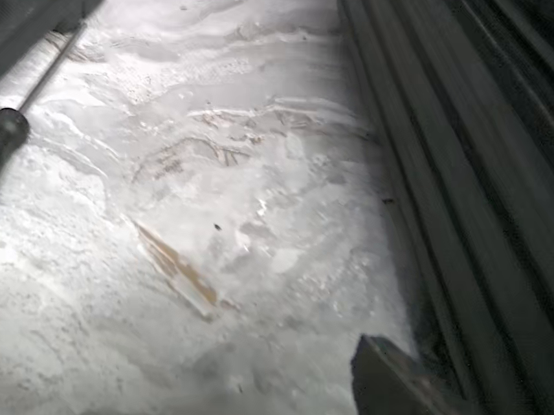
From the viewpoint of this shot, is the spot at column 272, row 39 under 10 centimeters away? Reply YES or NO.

NO

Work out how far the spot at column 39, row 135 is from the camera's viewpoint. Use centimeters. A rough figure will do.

21 centimeters

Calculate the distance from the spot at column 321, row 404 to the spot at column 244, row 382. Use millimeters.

28 millimeters

